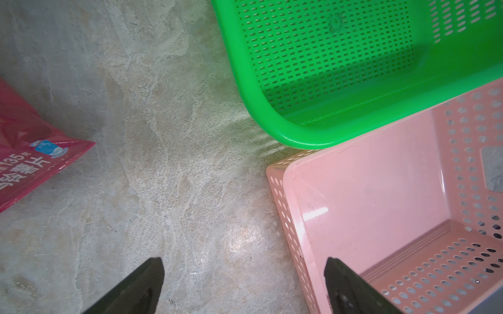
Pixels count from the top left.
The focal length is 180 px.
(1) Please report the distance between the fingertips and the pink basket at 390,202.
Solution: ~30.0 centimeters.
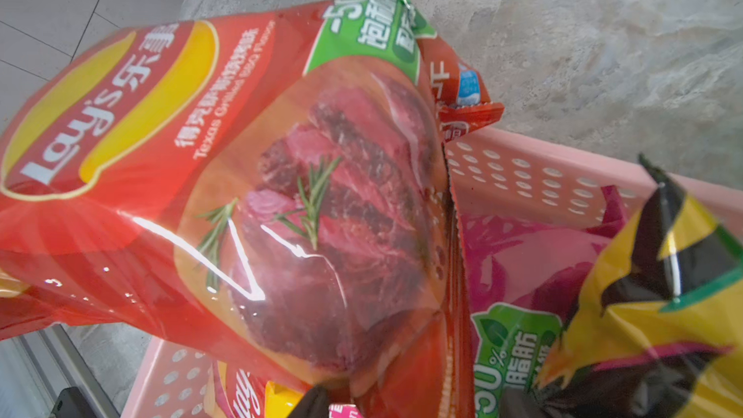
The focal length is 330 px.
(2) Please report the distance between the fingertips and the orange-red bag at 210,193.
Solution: ~7.6 centimeters.
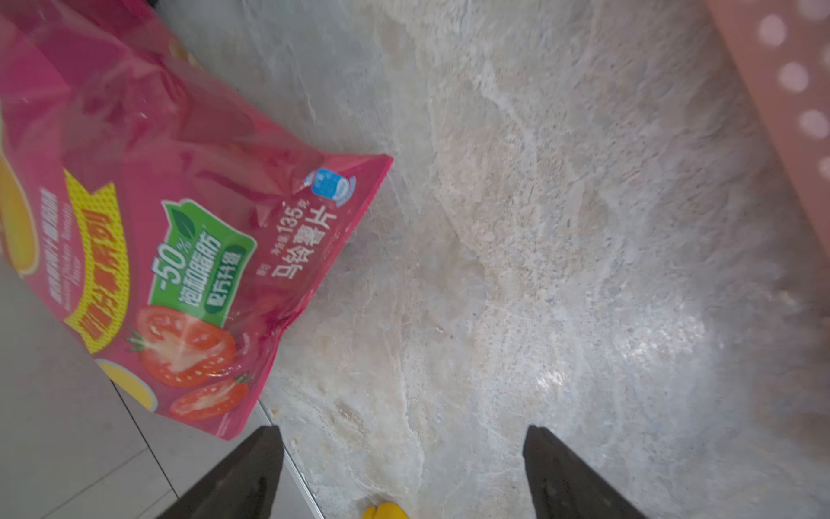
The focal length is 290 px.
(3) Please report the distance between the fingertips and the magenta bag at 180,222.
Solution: ~11.5 centimeters.
